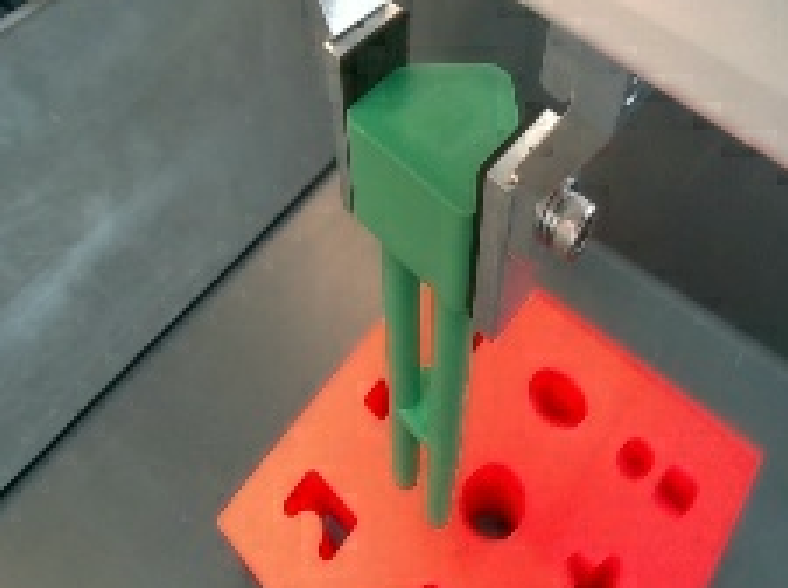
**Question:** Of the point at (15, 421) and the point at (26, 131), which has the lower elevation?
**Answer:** point at (15, 421)

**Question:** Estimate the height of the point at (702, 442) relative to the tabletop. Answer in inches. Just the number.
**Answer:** 1.9

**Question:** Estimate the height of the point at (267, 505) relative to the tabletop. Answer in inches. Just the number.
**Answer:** 1.9

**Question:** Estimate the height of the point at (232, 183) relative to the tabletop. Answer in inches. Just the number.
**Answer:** 1.3

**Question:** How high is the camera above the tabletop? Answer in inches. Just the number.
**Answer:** 13.6

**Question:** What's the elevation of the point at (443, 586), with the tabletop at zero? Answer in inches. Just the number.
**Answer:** 1.9

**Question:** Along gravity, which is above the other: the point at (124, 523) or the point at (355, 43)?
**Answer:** point at (355, 43)

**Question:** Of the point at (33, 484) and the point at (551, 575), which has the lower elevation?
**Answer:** point at (33, 484)

